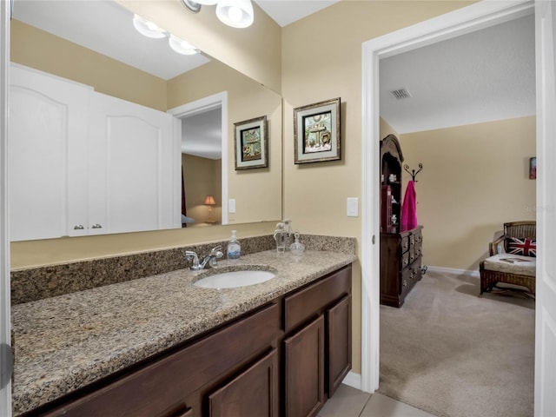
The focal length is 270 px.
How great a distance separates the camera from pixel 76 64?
1.04 meters

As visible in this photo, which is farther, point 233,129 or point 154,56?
point 233,129

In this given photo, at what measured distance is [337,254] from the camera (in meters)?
1.77

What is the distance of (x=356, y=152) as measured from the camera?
176cm

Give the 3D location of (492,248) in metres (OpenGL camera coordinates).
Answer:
(3.01, -0.56, -3.80)

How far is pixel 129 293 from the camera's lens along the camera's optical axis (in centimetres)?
97

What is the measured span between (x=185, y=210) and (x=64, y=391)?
100cm

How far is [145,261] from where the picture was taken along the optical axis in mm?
1198

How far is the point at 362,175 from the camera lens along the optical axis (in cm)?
172

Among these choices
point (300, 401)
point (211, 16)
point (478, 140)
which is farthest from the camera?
point (478, 140)

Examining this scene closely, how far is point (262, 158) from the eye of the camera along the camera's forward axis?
77.3 inches

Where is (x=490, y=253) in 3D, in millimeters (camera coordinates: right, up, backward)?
(2969, -625, -3783)

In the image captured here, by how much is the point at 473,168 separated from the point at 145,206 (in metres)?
5.00

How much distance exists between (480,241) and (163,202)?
495 cm

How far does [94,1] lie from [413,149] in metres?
4.99

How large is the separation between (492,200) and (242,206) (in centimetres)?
439

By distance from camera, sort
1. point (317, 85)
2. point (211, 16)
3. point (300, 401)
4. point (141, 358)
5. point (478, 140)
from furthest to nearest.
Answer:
point (478, 140)
point (317, 85)
point (211, 16)
point (300, 401)
point (141, 358)

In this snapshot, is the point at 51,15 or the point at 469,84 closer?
the point at 51,15

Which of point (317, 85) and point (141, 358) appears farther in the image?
point (317, 85)

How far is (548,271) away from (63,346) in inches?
65.4

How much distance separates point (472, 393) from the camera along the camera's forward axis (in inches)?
67.2

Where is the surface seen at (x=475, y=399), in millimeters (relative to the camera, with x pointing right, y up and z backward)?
(1215, -1172, -1664)

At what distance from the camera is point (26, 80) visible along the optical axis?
2.99 feet
